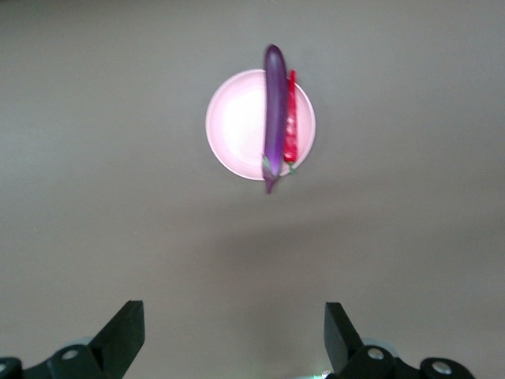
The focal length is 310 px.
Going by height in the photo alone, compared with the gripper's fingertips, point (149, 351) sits lower.
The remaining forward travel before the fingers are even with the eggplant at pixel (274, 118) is 14.8 inches.
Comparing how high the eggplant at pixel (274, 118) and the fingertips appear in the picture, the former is higher.
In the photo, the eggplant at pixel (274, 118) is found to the right of the gripper.
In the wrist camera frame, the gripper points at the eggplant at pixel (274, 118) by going up.
